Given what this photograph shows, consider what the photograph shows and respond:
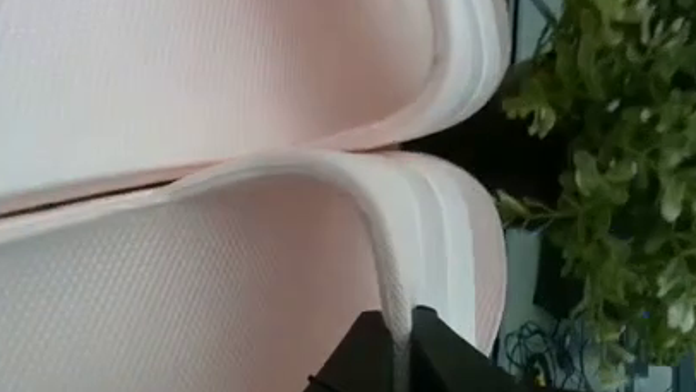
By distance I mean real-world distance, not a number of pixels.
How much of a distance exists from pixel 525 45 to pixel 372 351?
328mm

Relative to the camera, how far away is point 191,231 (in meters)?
0.12

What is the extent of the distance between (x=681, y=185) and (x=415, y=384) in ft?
0.40

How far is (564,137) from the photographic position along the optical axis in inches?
7.56

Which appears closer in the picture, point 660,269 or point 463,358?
point 463,358

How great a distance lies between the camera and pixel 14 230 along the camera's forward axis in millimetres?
104

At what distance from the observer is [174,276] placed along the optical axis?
119mm

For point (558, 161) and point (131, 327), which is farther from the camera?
point (558, 161)

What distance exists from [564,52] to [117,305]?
15.2cm

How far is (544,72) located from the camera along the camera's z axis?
0.19m

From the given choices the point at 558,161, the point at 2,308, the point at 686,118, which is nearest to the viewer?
the point at 2,308

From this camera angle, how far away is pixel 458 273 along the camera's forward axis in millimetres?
129

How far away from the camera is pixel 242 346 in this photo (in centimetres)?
12.1

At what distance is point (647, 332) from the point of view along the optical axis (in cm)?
18.1

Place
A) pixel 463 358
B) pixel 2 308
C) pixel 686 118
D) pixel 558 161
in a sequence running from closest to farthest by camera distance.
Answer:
pixel 463 358, pixel 2 308, pixel 686 118, pixel 558 161

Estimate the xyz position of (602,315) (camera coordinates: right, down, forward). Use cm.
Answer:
(8.7, 4.1, 18.7)

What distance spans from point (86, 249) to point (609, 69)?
0.15 metres

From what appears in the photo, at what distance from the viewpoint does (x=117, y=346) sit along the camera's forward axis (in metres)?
0.11

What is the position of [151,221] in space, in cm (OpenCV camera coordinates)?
(-4.2, 0.6, 11.8)

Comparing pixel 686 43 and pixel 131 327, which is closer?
pixel 131 327

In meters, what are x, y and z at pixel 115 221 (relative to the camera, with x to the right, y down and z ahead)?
(-0.048, 0.005, 0.114)
